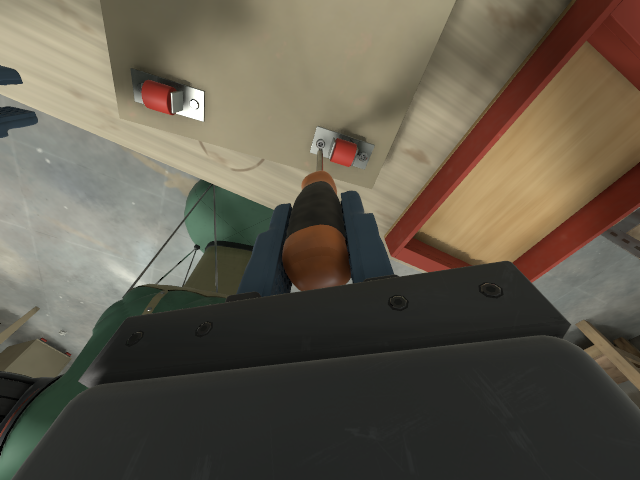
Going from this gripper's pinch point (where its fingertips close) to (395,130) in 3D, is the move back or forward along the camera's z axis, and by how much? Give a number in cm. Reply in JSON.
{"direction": "forward", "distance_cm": 14.0}

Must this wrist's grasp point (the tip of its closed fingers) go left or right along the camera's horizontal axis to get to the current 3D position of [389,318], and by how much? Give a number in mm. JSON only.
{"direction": "right", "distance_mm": 17}

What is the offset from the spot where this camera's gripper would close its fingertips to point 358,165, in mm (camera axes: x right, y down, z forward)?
(50, -78, 162)

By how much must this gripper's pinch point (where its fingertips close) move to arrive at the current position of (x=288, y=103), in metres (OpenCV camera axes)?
(-0.035, -0.136, 0.124)

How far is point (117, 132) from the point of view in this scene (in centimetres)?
35.9

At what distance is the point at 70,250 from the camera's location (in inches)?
58.16

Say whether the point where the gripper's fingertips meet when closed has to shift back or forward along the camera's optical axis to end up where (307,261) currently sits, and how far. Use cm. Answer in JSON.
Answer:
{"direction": "back", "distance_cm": 5.0}

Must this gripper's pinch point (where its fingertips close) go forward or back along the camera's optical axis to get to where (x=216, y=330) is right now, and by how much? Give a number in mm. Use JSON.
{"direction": "back", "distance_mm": 88}

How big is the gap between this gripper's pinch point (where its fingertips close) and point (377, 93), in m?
0.196

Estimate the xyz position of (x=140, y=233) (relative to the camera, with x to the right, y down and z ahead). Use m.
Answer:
(-1.027, -0.037, 1.405)

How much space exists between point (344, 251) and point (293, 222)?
0.103ft

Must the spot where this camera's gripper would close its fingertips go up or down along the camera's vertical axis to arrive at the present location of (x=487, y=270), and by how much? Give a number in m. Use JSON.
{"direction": "down", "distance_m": 0.025}

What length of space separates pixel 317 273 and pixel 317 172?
0.094 metres

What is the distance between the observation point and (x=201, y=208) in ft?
3.493

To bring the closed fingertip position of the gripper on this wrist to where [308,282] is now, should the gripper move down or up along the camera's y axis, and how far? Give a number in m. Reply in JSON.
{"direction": "down", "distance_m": 0.036}

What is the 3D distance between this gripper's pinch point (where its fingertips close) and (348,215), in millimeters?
34

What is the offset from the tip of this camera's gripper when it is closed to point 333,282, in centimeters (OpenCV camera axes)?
(0.7, 3.6, -4.5)

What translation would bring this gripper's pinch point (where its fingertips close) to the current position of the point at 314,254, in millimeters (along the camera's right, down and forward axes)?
(-1, 23, -51)

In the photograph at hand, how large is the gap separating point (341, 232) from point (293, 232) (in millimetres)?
22

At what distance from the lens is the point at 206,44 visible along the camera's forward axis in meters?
0.245
